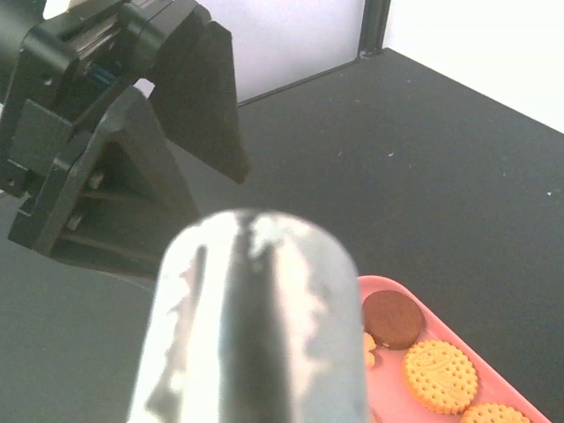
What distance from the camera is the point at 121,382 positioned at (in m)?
0.27

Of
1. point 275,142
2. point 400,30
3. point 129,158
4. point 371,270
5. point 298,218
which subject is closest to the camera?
point 129,158

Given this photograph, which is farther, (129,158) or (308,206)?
(308,206)

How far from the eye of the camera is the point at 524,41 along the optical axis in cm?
48.1

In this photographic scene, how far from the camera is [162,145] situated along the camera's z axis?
0.386 ft

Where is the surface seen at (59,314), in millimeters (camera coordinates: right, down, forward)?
(-188, 87, 307)

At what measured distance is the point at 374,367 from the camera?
27.8 centimetres

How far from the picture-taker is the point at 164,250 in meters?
0.14

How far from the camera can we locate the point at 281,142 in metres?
0.47

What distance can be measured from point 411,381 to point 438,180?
0.23 m

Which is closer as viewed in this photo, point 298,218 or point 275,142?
point 298,218

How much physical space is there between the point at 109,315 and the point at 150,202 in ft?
0.73

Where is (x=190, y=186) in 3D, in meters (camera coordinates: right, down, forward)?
(-0.101, -0.028, 0.414)

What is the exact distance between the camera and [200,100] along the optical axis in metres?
0.20

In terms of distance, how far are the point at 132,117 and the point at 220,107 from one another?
0.11 meters

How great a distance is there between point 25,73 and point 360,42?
64.5 centimetres

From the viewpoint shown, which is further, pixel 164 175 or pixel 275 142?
pixel 275 142

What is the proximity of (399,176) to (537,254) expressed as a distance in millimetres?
142

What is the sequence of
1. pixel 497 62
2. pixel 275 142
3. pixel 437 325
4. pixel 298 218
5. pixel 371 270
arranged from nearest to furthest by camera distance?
pixel 437 325, pixel 371 270, pixel 298 218, pixel 275 142, pixel 497 62

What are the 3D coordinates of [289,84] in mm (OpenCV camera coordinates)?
(10, -192, 580)

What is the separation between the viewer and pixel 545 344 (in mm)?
296

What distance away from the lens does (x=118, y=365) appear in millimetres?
279

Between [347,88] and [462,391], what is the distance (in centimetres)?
41.3
